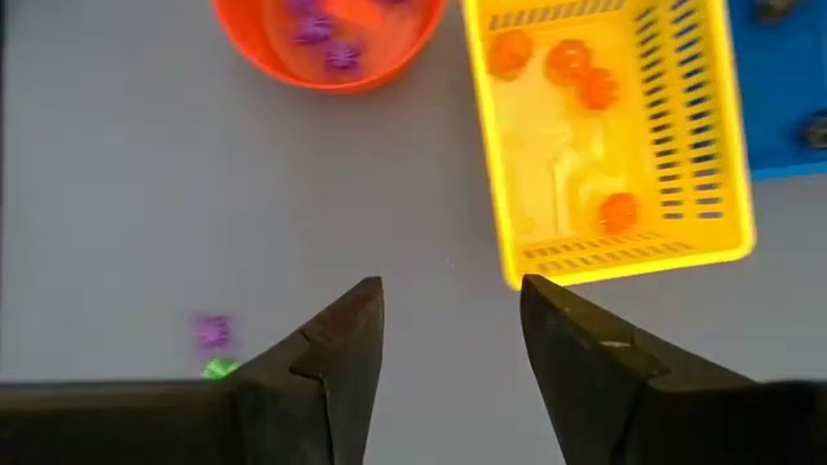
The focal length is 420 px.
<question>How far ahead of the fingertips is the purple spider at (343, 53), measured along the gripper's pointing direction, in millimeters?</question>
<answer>165 millimeters along the approach axis.</answer>
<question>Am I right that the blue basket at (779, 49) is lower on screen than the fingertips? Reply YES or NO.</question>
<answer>NO.</answer>
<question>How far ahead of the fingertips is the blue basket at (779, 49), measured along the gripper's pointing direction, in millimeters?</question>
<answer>166 millimeters along the approach axis.</answer>
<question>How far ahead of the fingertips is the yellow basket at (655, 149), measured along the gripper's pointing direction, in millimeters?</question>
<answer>139 millimeters along the approach axis.</answer>
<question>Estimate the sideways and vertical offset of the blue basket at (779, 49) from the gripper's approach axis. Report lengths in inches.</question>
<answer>Move 7.9 inches to the right and 2.8 inches up.</answer>
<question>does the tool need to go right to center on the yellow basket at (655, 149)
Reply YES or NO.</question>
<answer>YES</answer>
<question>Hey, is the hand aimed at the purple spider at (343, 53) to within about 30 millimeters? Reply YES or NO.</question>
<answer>NO</answer>
